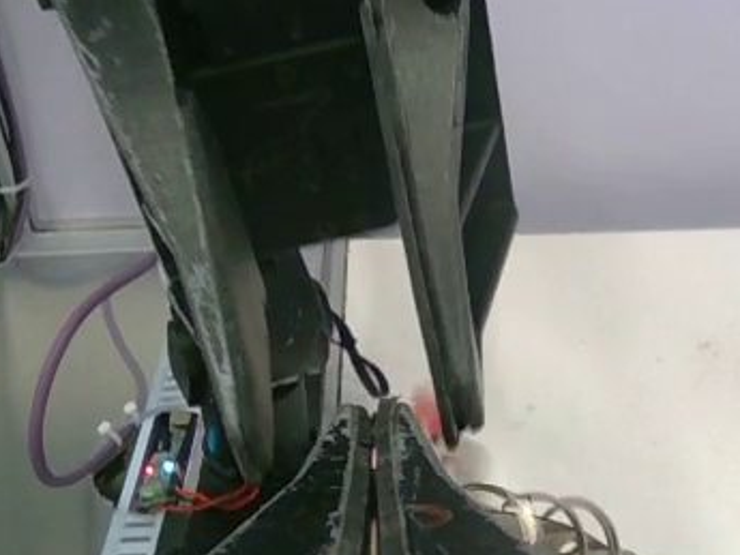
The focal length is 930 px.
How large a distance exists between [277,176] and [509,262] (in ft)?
1.856

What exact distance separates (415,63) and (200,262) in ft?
0.177

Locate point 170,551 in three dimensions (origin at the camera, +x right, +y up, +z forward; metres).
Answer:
(-0.110, -0.152, 0.509)

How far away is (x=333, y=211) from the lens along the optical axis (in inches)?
7.65

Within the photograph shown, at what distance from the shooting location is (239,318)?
175mm

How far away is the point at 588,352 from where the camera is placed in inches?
25.15

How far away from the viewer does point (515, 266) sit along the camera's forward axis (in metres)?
0.734

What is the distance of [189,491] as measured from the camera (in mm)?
545

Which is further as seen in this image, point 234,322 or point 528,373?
point 528,373

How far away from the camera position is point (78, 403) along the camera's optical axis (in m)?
0.621

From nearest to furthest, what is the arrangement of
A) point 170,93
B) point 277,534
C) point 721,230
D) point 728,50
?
point 277,534, point 170,93, point 728,50, point 721,230

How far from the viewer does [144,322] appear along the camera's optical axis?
69.6 centimetres

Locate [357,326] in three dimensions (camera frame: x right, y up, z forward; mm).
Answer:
(-9, -36, 677)

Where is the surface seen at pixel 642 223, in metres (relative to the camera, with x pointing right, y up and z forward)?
(0.250, 0.049, 0.848)

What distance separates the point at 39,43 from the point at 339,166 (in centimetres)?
63.0

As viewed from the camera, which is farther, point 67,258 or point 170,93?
point 67,258

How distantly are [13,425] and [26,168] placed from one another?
0.917 ft

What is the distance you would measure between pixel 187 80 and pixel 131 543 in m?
0.396

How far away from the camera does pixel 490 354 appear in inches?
25.36

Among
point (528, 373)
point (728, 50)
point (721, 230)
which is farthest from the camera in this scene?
point (721, 230)

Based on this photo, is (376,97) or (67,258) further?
(67,258)

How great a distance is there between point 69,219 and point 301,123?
685 millimetres

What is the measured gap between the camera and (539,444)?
1.850ft
